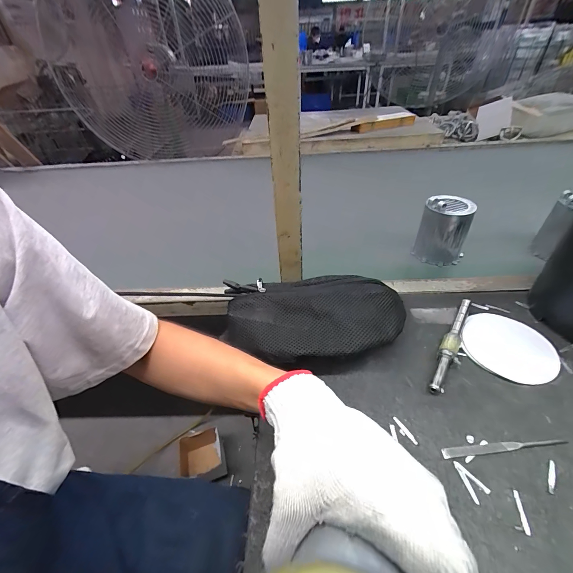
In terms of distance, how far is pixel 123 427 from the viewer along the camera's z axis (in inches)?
43.30

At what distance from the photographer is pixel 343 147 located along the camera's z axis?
1.195 metres

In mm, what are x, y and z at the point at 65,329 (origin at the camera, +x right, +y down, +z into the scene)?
(-193, 38, 251)

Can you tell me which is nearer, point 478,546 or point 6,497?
point 6,497

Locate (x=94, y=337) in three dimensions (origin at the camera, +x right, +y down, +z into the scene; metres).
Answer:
(-0.179, 0.048, 0.269)

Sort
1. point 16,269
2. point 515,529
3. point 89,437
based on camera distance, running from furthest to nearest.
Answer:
point 89,437 > point 515,529 > point 16,269

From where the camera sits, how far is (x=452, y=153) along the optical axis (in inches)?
46.32

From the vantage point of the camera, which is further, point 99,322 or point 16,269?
point 99,322

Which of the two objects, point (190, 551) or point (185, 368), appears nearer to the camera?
point (185, 368)

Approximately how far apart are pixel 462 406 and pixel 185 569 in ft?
1.246

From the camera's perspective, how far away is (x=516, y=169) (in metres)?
1.189

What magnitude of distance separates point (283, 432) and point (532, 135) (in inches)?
68.71

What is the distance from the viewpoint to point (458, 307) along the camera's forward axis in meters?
0.475

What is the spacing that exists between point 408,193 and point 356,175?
0.929 ft

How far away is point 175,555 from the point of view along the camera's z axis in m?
0.333

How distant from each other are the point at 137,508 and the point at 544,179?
1662 mm

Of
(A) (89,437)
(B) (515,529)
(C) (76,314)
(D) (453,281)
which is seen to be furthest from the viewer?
(A) (89,437)

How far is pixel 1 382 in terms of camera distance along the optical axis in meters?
0.215

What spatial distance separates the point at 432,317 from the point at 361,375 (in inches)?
6.79

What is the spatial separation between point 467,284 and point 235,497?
0.527m

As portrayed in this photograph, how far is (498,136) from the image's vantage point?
1256 mm

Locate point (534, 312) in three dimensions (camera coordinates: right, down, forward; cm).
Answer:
(40.3, 4.2, 46.7)

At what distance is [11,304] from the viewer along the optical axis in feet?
0.685
